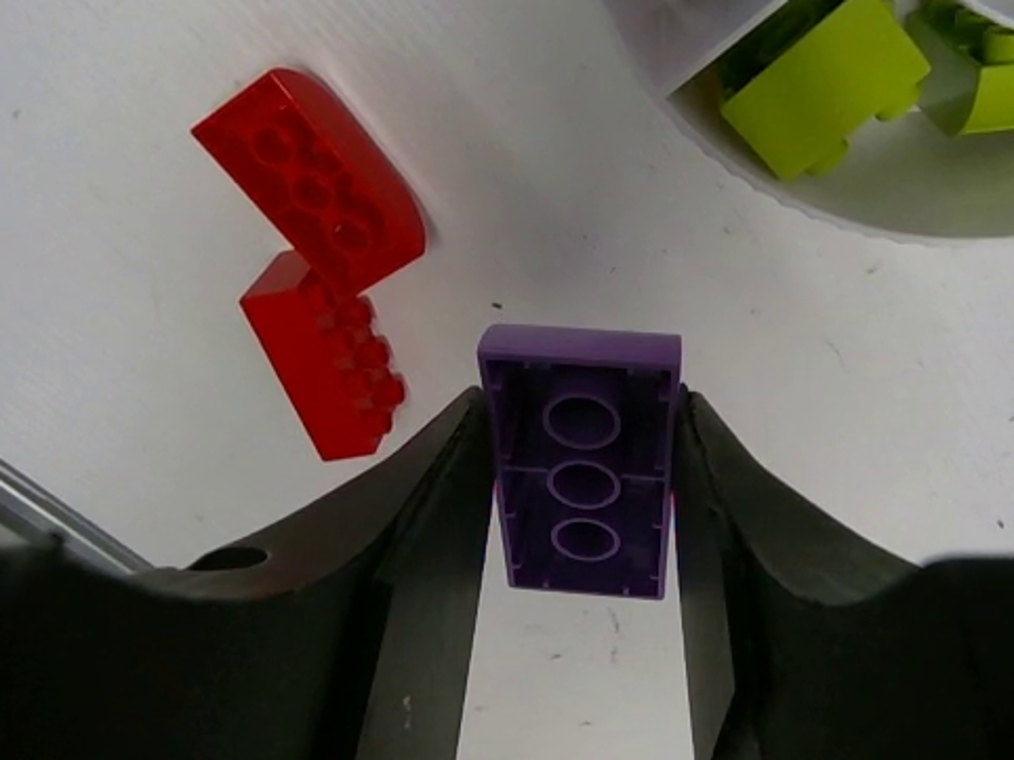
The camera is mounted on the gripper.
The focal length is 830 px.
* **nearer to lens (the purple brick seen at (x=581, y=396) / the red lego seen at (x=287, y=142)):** The purple brick.
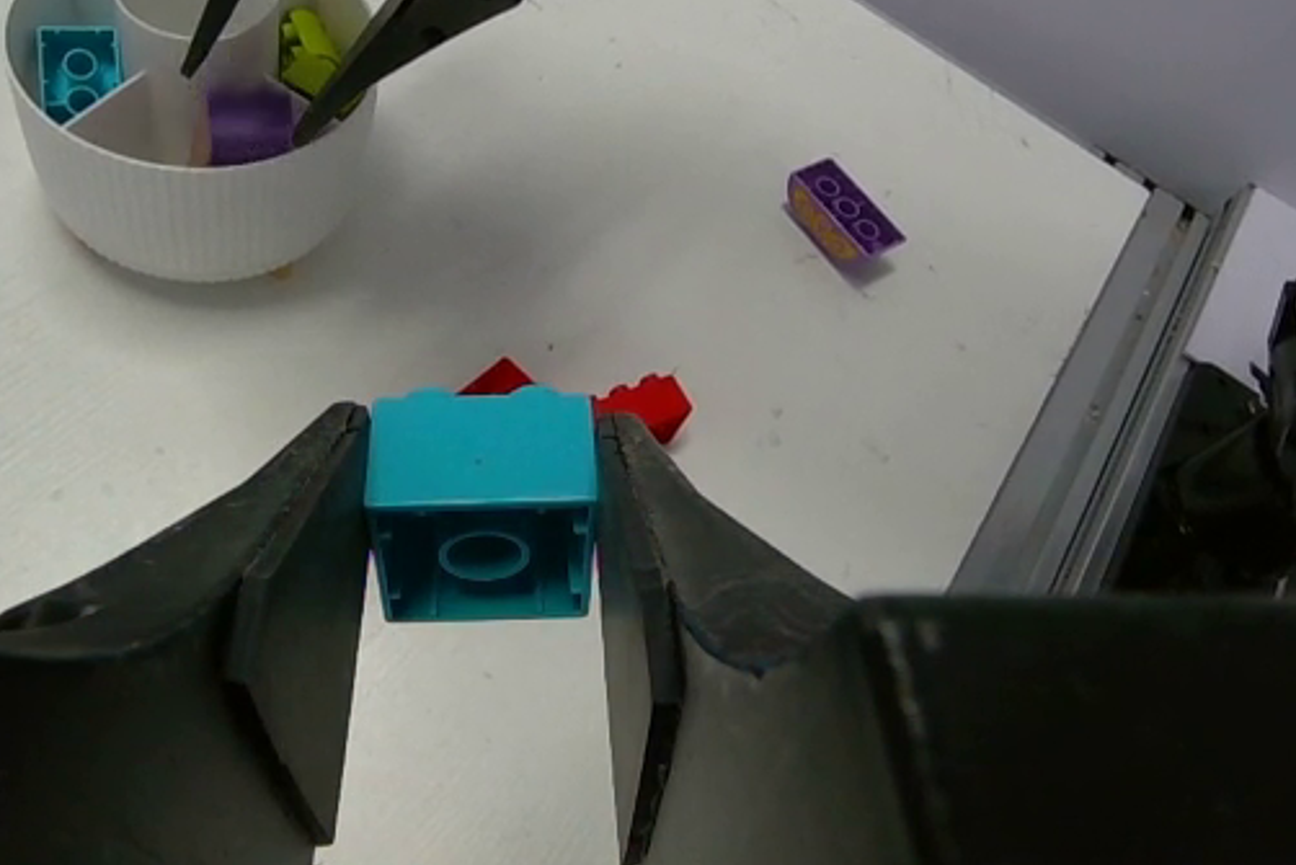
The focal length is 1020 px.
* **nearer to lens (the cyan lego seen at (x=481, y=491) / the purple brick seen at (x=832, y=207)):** The cyan lego.
